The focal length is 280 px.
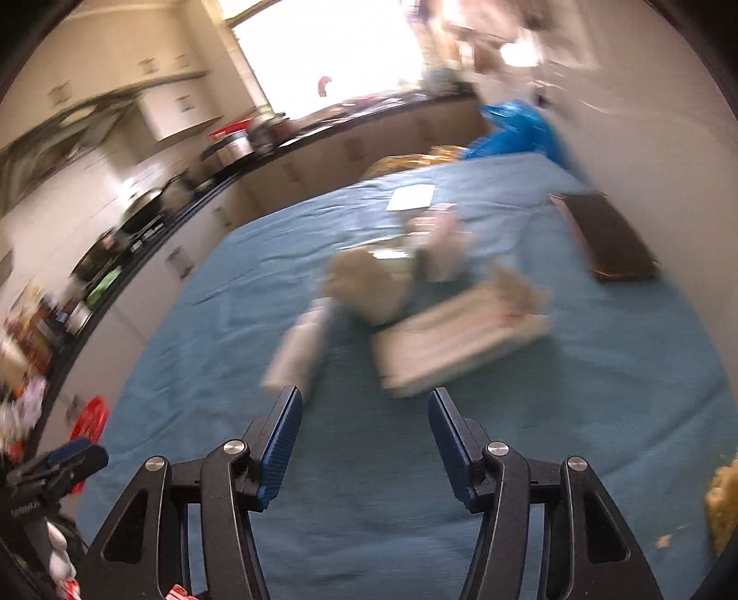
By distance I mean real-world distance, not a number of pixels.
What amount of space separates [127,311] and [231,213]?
33.19 inches

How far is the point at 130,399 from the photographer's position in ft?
0.945

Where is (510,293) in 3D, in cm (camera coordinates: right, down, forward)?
(10.5, -1.8, 18.3)

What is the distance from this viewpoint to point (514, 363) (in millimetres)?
165

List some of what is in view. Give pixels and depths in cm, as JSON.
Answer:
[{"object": "bag", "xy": [374, 286], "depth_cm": 20.8}, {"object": "pack", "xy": [457, 342], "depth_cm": 17.7}, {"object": "bottle", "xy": [298, 351], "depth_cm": 20.4}]

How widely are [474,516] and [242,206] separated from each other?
1765 mm

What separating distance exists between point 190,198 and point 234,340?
1.717 meters

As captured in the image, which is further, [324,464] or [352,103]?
[352,103]

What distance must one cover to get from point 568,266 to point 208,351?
1.265 feet

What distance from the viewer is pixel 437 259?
228 mm

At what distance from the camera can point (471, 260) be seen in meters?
0.249

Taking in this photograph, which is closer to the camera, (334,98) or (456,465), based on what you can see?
(456,465)

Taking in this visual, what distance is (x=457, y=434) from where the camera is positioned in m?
0.084

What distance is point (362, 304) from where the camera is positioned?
0.694 ft

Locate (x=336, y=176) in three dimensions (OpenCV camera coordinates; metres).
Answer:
(-0.154, -0.800, 1.439)

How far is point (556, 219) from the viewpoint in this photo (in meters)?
0.249

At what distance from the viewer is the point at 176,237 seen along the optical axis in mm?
1040

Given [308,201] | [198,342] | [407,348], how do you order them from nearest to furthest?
1. [407,348]
2. [198,342]
3. [308,201]
